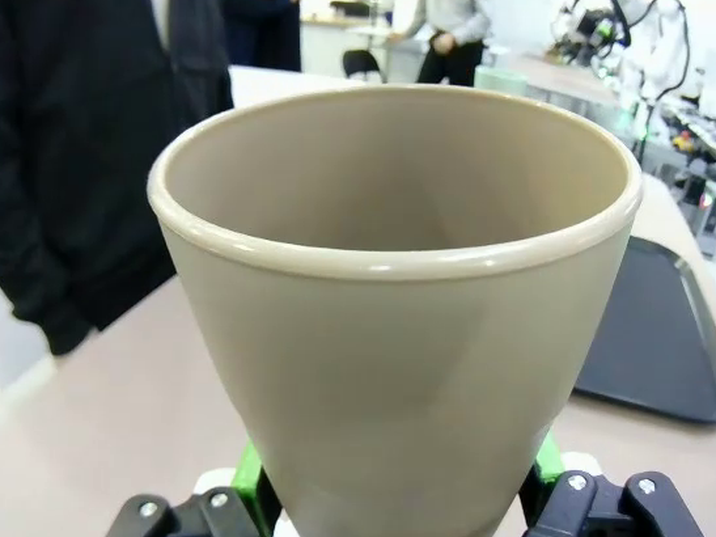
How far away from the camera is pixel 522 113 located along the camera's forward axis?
3.78 inches

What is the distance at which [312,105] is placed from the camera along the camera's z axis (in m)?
0.104

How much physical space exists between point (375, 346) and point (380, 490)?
1.37 inches

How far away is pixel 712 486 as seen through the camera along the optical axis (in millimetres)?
270

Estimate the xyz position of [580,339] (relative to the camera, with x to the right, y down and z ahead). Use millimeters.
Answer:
(34, 11, 67)

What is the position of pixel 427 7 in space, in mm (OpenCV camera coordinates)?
(435, -1644, 2693)

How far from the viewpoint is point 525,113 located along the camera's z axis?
0.314 feet

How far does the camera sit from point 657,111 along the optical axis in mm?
1962

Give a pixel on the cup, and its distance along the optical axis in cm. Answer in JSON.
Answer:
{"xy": [394, 324], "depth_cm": 5.4}

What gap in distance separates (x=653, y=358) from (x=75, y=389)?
50.9cm

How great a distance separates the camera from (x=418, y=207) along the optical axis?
11.9 cm

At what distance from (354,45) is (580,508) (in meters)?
3.939

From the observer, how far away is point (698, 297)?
18.93 inches

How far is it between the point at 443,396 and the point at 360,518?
41 millimetres

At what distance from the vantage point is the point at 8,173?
0.436m

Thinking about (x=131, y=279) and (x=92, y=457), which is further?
(x=131, y=279)

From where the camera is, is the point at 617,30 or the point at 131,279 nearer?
the point at 131,279

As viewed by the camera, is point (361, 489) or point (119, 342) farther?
point (119, 342)
